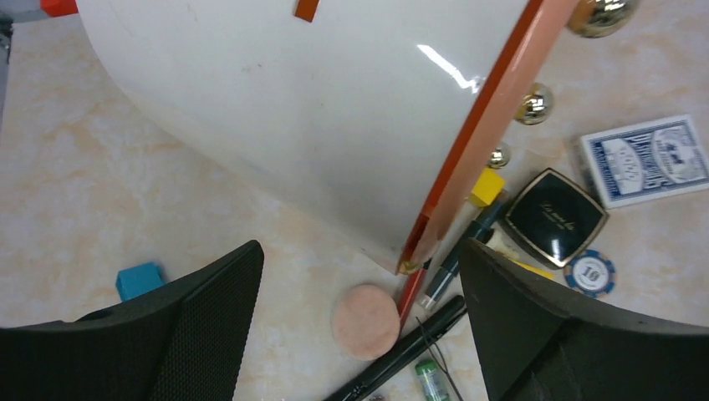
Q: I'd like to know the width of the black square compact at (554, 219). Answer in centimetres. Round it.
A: 7 cm
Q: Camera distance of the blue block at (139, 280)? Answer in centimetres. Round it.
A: About 32 cm from the camera.
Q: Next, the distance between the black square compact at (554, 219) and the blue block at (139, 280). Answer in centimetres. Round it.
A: 36 cm or so.
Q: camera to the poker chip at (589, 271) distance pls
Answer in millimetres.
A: The camera is 297 mm from the poker chip at (589, 271).
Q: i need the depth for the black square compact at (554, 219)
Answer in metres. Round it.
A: Looks like 0.29 m.
